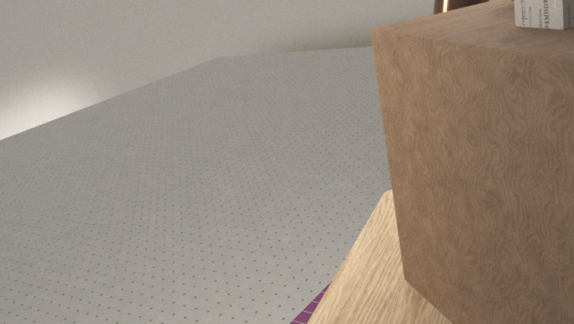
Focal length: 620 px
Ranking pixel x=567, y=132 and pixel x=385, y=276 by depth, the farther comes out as pixel x=385, y=276.
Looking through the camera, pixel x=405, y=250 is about 660 mm away.
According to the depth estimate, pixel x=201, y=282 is 2101 mm from the camera.
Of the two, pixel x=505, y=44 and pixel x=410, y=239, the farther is pixel x=410, y=239.
